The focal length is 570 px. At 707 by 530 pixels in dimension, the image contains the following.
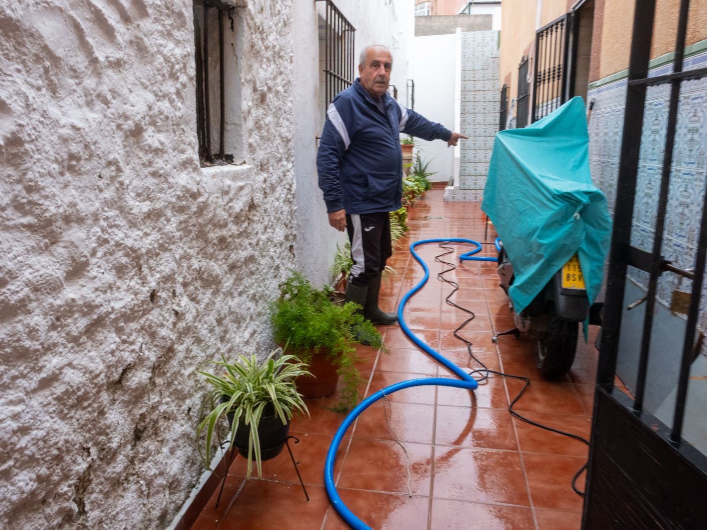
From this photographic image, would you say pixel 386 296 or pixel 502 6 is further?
pixel 502 6

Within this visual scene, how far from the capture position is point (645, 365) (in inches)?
59.6

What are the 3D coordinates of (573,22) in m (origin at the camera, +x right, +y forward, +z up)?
(2.00, 5.15, 2.21)

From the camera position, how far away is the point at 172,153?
1.93 meters

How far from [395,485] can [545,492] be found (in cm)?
62

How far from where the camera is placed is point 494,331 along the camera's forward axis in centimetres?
420

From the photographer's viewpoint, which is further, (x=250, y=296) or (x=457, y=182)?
(x=457, y=182)

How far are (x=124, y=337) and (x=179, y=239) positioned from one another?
0.45 meters

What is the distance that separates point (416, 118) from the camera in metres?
4.44

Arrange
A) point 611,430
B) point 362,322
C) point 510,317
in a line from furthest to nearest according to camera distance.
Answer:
1. point 510,317
2. point 362,322
3. point 611,430

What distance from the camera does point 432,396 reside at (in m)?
3.21

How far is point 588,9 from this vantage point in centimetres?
513

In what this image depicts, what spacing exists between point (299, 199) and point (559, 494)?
7.73 feet

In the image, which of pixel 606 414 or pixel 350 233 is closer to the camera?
pixel 606 414

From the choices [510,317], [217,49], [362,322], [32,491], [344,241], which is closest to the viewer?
[32,491]

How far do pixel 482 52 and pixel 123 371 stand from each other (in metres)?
13.2

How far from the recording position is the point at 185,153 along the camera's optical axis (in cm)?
203

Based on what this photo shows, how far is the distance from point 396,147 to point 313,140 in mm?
675

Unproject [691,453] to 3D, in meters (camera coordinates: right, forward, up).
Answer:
(0.78, 1.30, -0.43)

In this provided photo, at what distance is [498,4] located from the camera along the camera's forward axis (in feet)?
66.7

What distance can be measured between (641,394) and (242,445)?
4.83 feet

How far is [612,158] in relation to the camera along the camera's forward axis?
375cm

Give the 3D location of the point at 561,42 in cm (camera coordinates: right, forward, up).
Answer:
(200, 543, 214)
